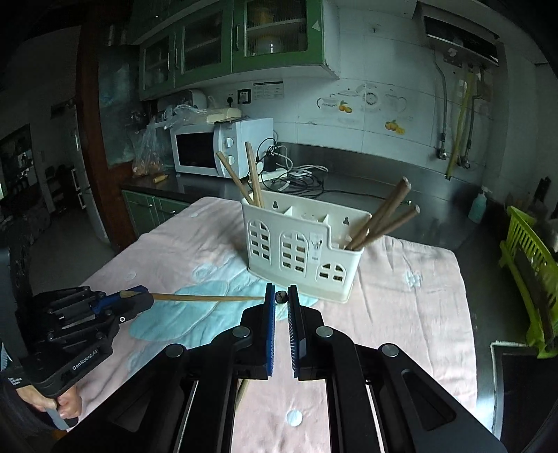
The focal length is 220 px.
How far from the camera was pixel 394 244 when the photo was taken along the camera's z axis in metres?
0.470

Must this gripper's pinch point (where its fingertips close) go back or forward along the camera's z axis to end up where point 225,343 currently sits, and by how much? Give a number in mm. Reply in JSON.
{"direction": "back", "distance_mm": 56}

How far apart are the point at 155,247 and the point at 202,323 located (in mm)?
261

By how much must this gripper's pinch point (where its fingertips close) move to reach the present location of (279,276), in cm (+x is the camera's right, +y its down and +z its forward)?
(0.0, 3.1, 23.4)

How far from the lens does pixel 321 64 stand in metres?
0.529

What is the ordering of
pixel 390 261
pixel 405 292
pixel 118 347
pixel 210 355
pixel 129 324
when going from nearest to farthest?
pixel 210 355 < pixel 118 347 < pixel 129 324 < pixel 405 292 < pixel 390 261

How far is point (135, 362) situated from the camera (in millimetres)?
226

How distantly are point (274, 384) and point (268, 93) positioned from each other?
1.171 m

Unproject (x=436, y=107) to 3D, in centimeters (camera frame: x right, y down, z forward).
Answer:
(69.9, -57.4, 62.7)

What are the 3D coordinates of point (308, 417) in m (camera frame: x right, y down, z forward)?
(0.035, 0.214, 0.186)

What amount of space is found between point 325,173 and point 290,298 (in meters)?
0.950

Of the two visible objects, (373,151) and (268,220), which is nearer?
(268,220)

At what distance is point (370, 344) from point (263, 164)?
0.771m

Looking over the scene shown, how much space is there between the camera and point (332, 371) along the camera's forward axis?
6.0cm

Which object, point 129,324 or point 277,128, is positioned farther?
point 277,128

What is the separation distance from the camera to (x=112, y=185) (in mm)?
969

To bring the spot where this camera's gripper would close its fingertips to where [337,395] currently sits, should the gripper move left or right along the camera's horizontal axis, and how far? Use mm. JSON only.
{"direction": "right", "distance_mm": 16}

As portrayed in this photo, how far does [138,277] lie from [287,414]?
37.6 cm

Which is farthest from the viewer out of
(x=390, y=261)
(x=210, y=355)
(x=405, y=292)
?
(x=390, y=261)

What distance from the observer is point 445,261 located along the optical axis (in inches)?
15.89

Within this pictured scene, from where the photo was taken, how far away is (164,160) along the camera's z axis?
1088 millimetres

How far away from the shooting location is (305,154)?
40.25 inches

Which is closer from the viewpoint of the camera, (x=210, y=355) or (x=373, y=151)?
(x=210, y=355)

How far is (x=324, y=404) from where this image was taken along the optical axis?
199 millimetres

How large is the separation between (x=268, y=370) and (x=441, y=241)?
66.6cm

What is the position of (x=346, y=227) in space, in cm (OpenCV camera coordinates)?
(10.5, -1.6, 32.1)

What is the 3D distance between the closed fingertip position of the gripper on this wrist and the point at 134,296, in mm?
137
